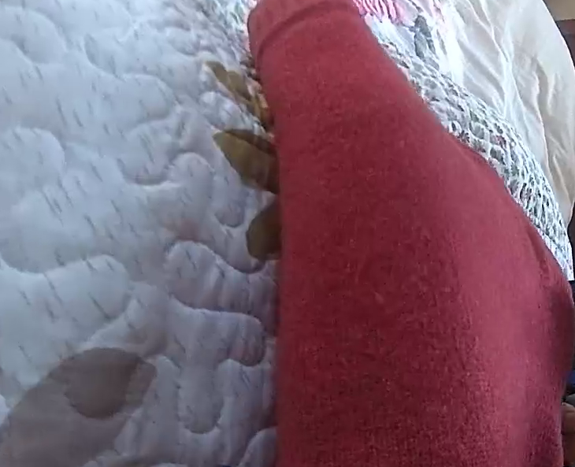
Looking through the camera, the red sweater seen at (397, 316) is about 13 cm away.
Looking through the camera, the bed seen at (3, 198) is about 11 cm away.
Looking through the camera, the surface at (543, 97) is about 88 cm away.
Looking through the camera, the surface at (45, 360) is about 11 cm away.
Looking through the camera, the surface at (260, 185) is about 18 cm away.
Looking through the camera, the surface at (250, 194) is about 17 cm away.
